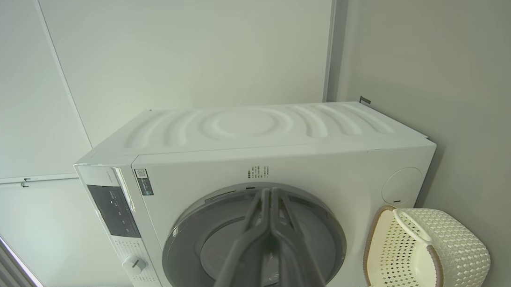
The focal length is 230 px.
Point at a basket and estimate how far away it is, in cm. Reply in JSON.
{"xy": [461, 259], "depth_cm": 41.2}
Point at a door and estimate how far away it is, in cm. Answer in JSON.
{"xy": [185, 250], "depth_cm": 56.4}
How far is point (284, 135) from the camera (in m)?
0.564
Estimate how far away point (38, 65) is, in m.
0.883
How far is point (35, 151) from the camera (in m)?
1.031
